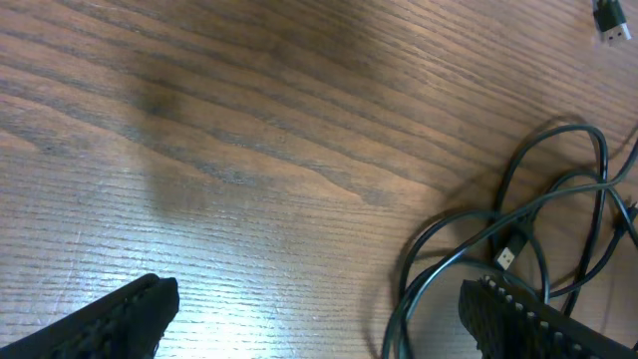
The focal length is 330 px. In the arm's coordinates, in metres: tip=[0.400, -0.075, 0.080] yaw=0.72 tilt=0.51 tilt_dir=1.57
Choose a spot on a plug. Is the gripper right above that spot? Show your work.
Plug: at (614, 16)
Going straight down, the gripper lands at: (263, 228)
Gap right in the image: about 0.259 m
Gap up in the image: about 0.145 m
Image right, in the arm's axes = (cos(yaw), sin(yaw)) = (cos(0.72), sin(0.72)) = (0.752, 0.659)
Image up, in the arm's axes = (-sin(yaw), cos(yaw)) = (-0.659, 0.752)
Move = gap right * image right + gap up * image up = 0.259 * (0.752, 0.659) + 0.145 * (-0.659, 0.752) = (0.099, 0.280) m
Target = tip + move = (0.400, -0.075) + (0.099, 0.280) = (0.499, 0.205) m
Length of the move = sqrt(0.099^2 + 0.280^2) = 0.297 m
Lined up (within 0.02 m)? 0.297 >= 0.02, so no
